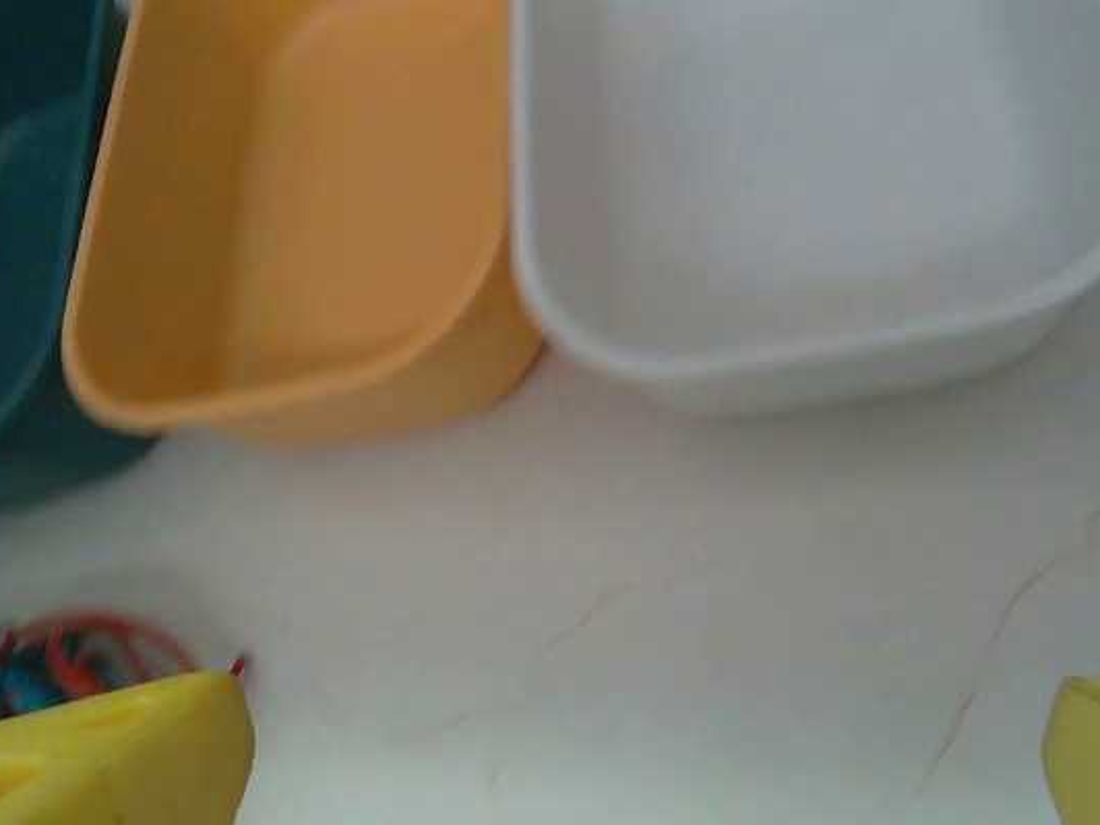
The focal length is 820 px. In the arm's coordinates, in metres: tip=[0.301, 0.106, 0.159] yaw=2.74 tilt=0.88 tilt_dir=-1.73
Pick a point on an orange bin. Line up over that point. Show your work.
Orange bin: pixel (294, 278)
Where the gripper would land: (794, 736)
Gap right in the picture ~ -0.189 m
Gap up in the picture ~ 0.175 m
Picture right, in the arm's axes = (cos(yaw), sin(yaw)) = (cos(2.74), sin(2.74)) = (-0.920, 0.391)
Picture up, in the arm's axes = (-sin(yaw), cos(yaw)) = (-0.391, -0.920)
Move = gap right * picture right + gap up * picture up = -0.189 * (-0.920, 0.391) + 0.175 * (-0.391, -0.920) = (0.105, -0.235) m
Goal = tip + move = (0.301, 0.106) + (0.105, -0.235) = (0.406, -0.129) m
Length of the move = sqrt(0.105**2 + (-0.235)**2) = 0.257 m
Lined up before moving (within 0.02 m)? 0.257 >= 0.02, so no
